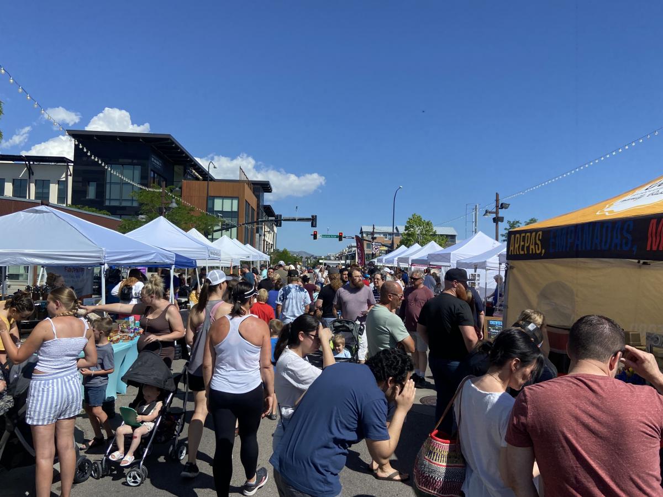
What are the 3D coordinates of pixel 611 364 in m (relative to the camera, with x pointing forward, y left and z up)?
(2.00, -1.21, -0.50)

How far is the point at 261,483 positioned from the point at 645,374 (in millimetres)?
3058

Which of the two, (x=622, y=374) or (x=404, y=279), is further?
(x=404, y=279)

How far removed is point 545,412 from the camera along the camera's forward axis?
1814mm

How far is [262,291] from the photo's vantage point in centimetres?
781

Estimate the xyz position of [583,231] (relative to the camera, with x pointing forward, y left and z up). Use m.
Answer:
(4.76, -2.60, 0.17)

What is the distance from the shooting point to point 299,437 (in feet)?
7.52

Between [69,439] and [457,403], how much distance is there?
3028mm

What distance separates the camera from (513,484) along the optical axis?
1983mm

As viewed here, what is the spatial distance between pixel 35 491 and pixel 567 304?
6149mm

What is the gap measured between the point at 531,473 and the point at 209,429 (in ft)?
14.7

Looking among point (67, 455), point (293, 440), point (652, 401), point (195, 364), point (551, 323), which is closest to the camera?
point (652, 401)

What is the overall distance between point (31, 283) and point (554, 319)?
22.7 m

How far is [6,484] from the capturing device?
412cm

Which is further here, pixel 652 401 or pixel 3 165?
pixel 3 165

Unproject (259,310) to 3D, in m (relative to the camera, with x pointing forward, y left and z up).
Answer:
(7.10, 1.10, -0.95)

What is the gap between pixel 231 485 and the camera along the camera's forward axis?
410 cm

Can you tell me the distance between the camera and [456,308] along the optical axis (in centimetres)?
456

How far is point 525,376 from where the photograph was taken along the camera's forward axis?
228 centimetres

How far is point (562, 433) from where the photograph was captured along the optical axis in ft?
5.88

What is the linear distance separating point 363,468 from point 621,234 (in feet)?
10.7

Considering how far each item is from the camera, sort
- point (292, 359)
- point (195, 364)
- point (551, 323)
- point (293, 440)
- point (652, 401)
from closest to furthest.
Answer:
point (652, 401)
point (293, 440)
point (292, 359)
point (195, 364)
point (551, 323)

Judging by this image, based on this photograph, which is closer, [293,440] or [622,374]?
[293,440]
